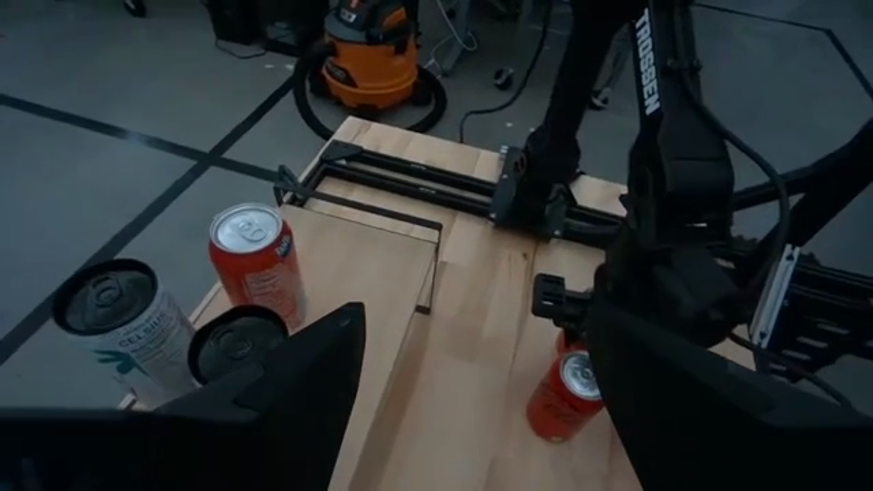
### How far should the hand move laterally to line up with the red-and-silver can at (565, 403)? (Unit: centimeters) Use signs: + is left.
-11.8

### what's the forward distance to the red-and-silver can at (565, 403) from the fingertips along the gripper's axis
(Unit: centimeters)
27.5

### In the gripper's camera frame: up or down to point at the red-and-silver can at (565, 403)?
down

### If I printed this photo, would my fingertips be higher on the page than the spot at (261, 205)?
no

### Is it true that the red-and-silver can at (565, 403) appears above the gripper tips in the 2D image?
no

